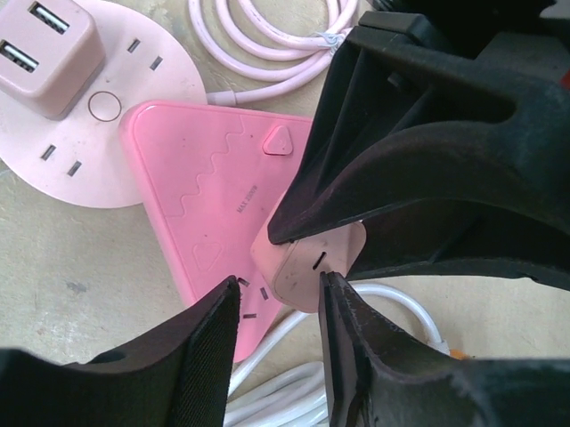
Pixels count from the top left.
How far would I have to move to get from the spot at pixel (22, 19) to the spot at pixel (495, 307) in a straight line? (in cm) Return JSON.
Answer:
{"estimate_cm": 30.6}
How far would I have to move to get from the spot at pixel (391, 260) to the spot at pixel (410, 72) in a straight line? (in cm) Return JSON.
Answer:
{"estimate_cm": 6.6}
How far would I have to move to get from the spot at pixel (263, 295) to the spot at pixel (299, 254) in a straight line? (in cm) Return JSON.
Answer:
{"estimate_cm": 6.7}
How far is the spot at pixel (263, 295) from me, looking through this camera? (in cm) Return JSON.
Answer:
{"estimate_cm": 20.1}
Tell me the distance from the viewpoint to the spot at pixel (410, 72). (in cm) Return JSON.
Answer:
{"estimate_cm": 8.5}
